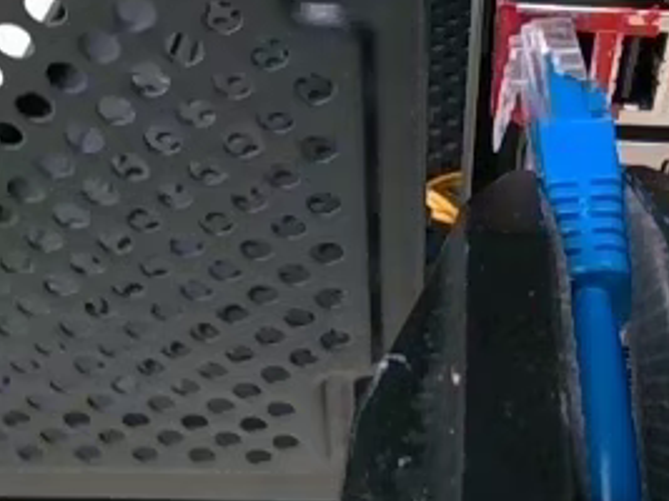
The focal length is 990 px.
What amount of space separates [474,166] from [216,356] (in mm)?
56

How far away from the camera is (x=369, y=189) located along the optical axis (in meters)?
0.14

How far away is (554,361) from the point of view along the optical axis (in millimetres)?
65

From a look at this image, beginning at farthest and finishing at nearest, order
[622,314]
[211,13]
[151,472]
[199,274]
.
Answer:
[151,472]
[199,274]
[211,13]
[622,314]

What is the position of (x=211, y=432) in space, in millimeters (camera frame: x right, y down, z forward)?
(-22, 33, 192)

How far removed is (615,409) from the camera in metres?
0.08

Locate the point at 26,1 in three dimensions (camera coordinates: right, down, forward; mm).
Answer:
(-37, -30, 122)

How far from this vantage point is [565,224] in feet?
0.28

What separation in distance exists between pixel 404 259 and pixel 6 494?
0.338 ft

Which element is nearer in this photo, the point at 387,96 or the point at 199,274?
the point at 387,96

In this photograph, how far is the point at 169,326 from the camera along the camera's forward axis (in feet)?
0.56

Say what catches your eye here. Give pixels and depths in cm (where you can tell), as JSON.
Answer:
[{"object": "blue ethernet cable", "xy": [572, 169]}, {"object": "port", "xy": [640, 71], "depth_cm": 12.9}]

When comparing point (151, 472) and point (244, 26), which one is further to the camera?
point (151, 472)

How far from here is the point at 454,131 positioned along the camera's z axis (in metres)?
0.15

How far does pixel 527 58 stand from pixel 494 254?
52 mm

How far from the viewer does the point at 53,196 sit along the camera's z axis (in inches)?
5.83

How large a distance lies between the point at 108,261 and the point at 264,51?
0.160ft

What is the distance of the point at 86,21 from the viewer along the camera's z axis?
12.4 centimetres
